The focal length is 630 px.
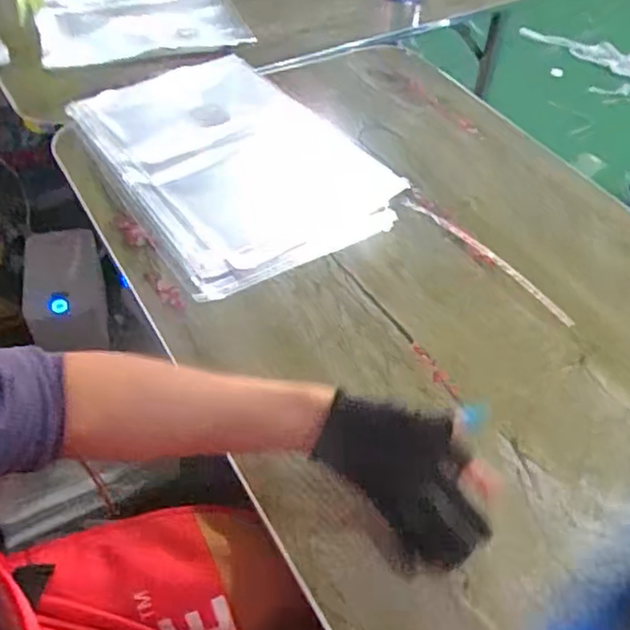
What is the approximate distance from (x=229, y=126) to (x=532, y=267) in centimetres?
45.5

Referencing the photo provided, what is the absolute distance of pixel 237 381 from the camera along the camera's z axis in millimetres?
477

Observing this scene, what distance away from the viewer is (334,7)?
3.580 ft

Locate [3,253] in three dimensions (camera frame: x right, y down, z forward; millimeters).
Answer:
(-520, -102, 1057)

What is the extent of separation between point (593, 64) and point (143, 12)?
1413mm

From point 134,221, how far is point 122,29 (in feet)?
1.496

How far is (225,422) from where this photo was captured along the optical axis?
475 mm

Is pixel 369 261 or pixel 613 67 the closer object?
pixel 369 261

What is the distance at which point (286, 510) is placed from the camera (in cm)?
52.1

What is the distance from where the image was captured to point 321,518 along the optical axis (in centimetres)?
51.4

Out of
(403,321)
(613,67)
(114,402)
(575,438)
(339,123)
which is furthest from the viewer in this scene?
(613,67)

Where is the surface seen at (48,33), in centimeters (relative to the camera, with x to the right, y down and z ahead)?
(-40.5, -42.8, 96.1)

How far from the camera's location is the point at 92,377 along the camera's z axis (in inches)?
18.05

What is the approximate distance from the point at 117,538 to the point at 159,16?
2.666ft

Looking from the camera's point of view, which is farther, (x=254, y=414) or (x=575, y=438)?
(x=575, y=438)

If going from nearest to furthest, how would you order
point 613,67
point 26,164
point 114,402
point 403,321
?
point 114,402 → point 403,321 → point 26,164 → point 613,67

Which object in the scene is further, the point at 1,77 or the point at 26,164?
the point at 26,164

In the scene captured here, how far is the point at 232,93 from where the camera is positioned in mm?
900

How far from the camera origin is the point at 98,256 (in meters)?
1.158

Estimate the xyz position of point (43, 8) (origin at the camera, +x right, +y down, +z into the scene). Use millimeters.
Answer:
(-398, -449, 928)

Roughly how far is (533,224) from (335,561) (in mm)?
487

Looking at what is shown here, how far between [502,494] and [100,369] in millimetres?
336

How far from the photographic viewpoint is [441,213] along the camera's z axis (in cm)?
76.1
